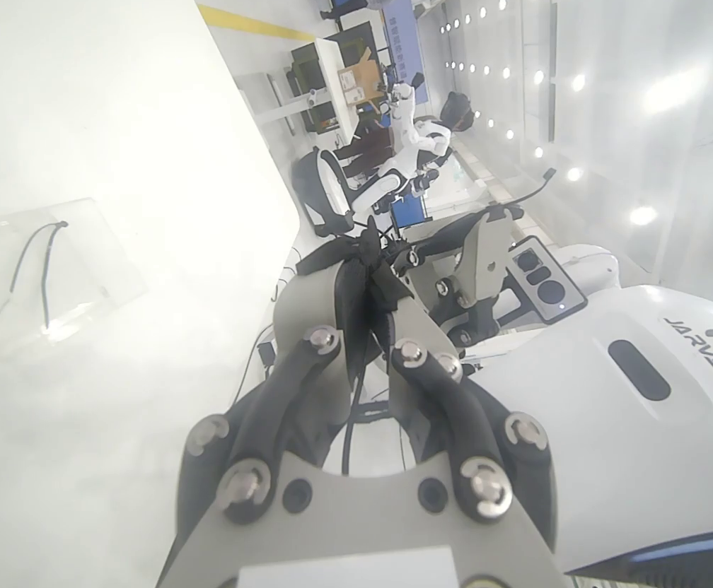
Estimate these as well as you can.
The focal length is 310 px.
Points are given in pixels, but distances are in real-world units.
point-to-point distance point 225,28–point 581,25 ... 481 cm
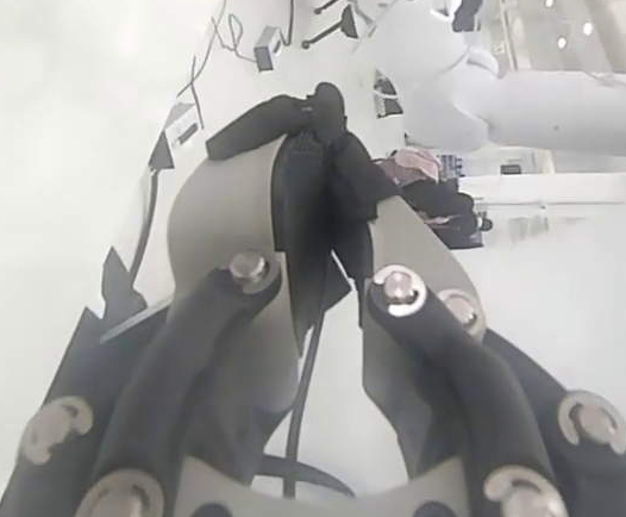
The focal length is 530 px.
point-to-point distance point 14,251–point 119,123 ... 14 cm
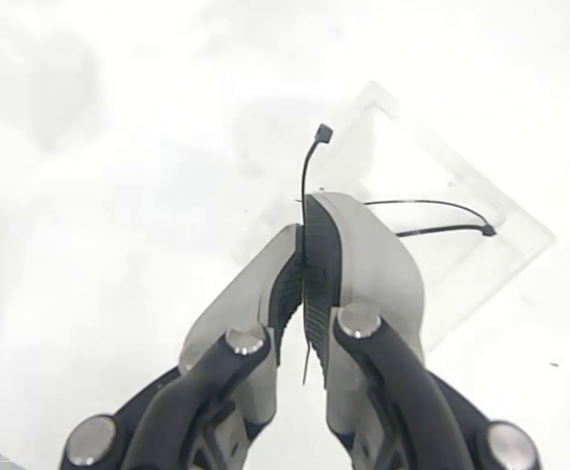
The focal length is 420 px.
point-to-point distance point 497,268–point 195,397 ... 17 cm
